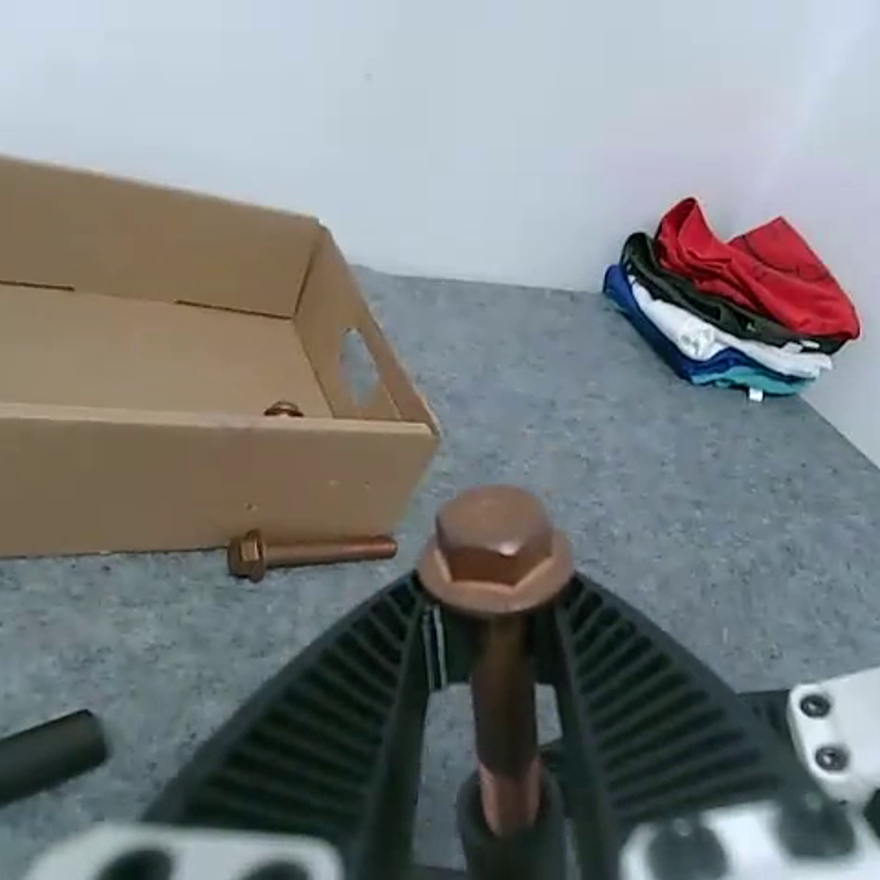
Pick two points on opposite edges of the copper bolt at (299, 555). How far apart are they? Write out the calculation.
Actual size ≈ 7.4 cm
Opposite edges: (228, 555), (395, 555)
Size in the image = 395 − 228 = 167 px
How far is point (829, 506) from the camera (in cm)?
61.9
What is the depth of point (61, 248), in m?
0.41
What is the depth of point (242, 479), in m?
0.32
